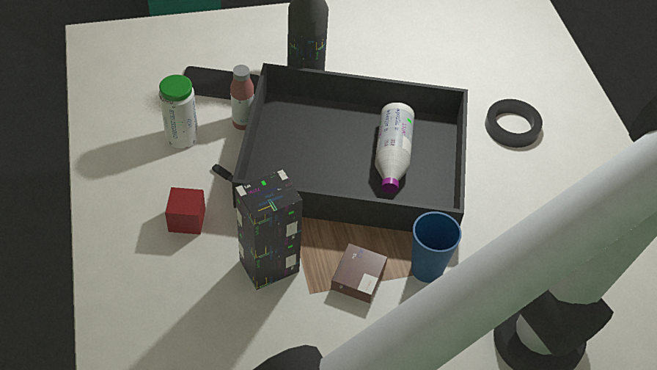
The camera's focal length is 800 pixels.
Give me the range from the camera to the bottle @ column 241, row 96. Use feet. Just the number. 4.9
Based on this photo, what's the distance between the surface at column 367, row 285 and the surface at column 402, row 211 in feet? Just the number. 0.5
I'm wondering how far the cube @ column 185, row 211 is from the plug @ column 222, row 172. Use feet. Just the number. 0.5
If I'm looking through this camera, how far away is the cube @ column 185, row 211 in feet? Just the number. 4.5
